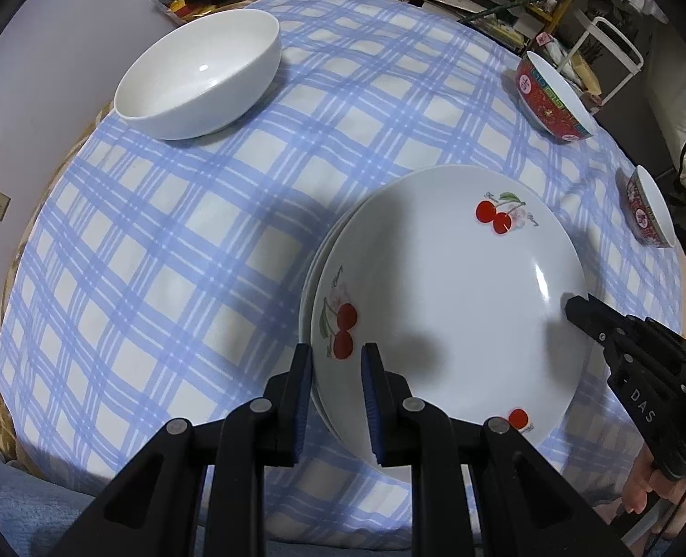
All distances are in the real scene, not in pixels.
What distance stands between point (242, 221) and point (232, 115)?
0.252 feet

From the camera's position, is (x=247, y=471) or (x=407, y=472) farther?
(x=407, y=472)

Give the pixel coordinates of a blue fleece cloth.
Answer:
(26, 506)

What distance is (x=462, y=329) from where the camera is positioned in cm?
15.8

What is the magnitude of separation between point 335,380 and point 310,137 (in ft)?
0.525

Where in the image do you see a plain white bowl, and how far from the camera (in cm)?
(197,71), 17.5 cm

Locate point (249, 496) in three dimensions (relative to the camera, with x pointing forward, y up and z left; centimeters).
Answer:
(4.4, -4.7, 2.0)

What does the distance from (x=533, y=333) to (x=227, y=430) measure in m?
0.185

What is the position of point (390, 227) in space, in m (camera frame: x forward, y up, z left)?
(0.145, 0.027, -0.025)

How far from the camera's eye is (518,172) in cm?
19.1

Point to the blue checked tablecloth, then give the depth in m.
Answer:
(184,238), 0.164 m

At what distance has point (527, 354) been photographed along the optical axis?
0.501ft

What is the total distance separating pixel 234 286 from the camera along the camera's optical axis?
0.163 metres

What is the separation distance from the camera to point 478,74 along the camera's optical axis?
217mm

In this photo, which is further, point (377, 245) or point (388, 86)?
point (388, 86)

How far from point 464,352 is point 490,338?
0.021 metres

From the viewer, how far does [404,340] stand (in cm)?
15.3

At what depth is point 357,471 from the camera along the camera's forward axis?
5.87 inches

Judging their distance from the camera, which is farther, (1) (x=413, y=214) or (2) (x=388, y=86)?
(2) (x=388, y=86)

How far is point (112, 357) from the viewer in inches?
5.59
